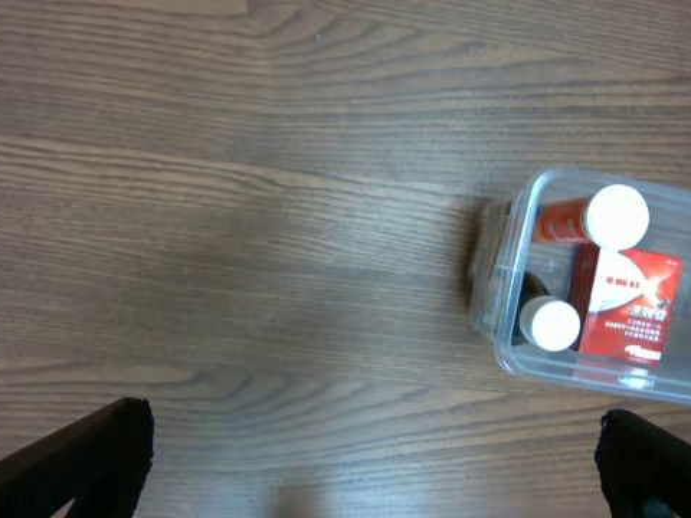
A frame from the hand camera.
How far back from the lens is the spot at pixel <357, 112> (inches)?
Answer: 14.3
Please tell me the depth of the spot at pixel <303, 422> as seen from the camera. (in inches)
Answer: 14.8
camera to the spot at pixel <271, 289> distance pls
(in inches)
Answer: 14.5
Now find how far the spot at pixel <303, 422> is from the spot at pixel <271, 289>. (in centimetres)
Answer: 10.9
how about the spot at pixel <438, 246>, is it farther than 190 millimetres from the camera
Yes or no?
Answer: Yes
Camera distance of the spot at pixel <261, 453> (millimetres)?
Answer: 374
